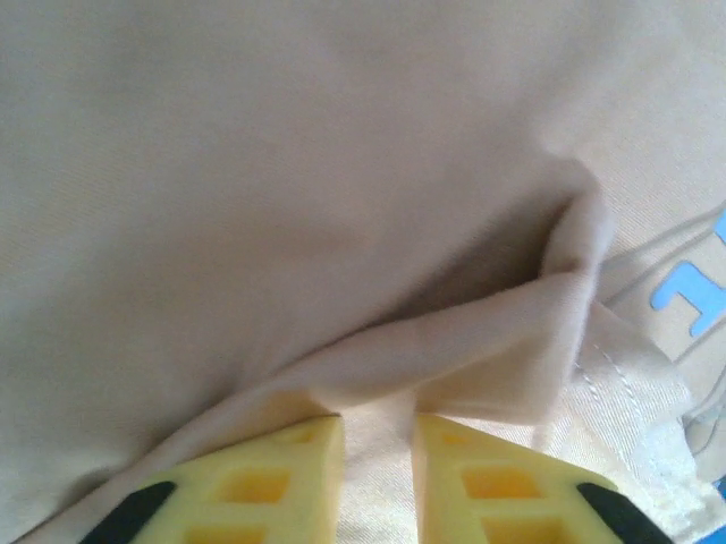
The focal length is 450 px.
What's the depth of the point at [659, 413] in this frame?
The point at [659, 413] has a depth from the camera of 10.5 cm.
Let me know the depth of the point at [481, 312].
The depth of the point at [481, 312] is 8.4 cm.
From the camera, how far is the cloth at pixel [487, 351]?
Relative to the camera, the cloth at pixel [487, 351] sits at a depth of 8.6 cm.
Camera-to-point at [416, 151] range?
Relative to the camera, the point at [416, 151] sits at a depth of 7.1 cm.
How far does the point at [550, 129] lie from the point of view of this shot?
The point at [550, 129] sits 7.7 cm from the camera.
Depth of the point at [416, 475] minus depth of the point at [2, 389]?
Along the optical axis, the point at [416, 475] is offset behind the point at [2, 389] by 2.9 cm.
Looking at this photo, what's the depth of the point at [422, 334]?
By my estimate, the point at [422, 334] is 8.2 cm from the camera.
